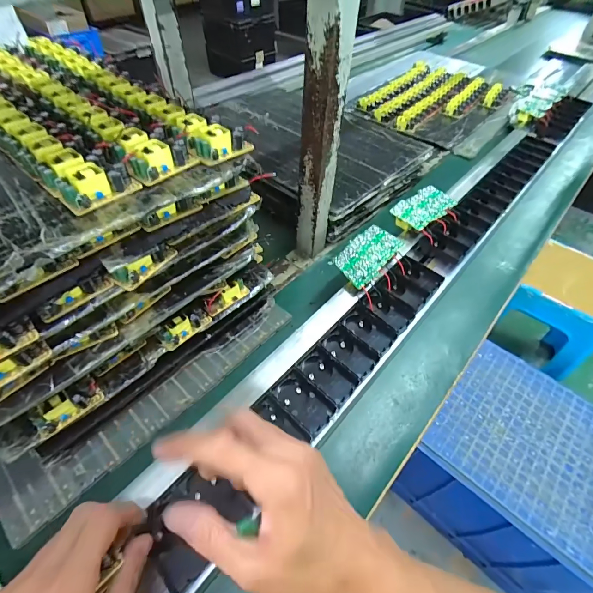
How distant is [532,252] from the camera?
0.644m

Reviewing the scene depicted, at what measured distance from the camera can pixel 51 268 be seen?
0.920 feet

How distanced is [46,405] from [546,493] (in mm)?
927

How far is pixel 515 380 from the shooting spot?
2.856ft

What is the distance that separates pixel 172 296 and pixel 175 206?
0.344 feet

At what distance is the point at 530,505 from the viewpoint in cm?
69.9

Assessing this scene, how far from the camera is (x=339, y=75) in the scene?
391 millimetres

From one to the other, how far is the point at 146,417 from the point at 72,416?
0.083 meters

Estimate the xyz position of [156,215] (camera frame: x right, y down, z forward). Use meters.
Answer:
(-0.136, -0.078, 0.325)

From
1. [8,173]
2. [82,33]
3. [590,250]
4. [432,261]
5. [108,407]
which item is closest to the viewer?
[8,173]

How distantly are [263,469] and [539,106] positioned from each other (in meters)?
1.068

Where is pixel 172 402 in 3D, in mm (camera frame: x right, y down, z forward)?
(-159, 135, 428)

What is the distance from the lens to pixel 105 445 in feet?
1.296

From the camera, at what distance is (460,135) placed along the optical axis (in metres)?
0.886

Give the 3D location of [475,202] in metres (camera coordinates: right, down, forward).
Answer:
(0.329, -0.173, 0.615)

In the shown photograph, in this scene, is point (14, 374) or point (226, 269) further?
point (226, 269)

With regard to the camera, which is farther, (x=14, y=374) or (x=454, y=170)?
(x=454, y=170)

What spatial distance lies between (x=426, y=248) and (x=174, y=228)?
399mm

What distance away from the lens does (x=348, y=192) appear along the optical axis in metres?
0.604

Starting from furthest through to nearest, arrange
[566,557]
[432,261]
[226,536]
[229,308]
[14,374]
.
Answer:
1. [566,557]
2. [432,261]
3. [229,308]
4. [14,374]
5. [226,536]

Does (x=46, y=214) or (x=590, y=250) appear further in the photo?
(x=590, y=250)

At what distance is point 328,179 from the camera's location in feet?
1.628

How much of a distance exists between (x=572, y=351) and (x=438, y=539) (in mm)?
652
